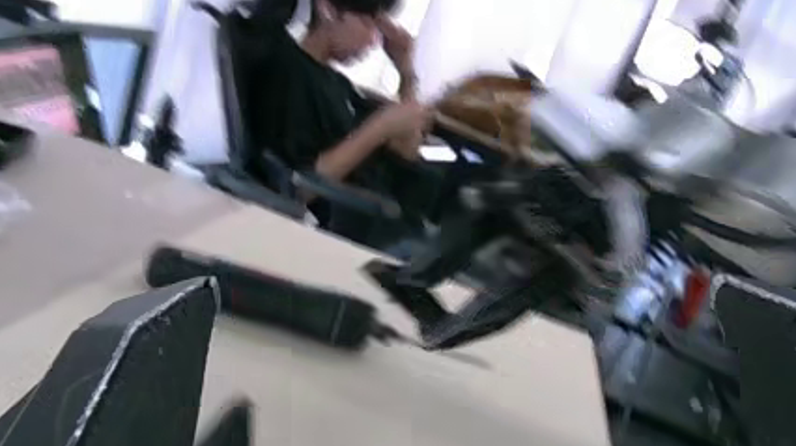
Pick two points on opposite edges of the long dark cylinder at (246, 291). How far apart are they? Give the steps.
Real span ~ 17.4 cm
Edge pixels: (148, 262), (375, 331)
Span in pixels = sqrt((375 - 148)**2 + (331 - 262)**2) = 237 px
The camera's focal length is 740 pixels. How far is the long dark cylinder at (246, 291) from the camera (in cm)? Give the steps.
Depth = focal length * real span / span in pixels = 740 * 17.4 / 237 = 54.3 cm
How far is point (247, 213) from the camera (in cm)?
78.8
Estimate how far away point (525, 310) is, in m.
0.36
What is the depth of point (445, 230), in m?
0.38
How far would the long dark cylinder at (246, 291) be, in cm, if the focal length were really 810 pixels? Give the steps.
Depth = focal length * real span / span in pixels = 810 * 17.4 / 237 = 59.5 cm
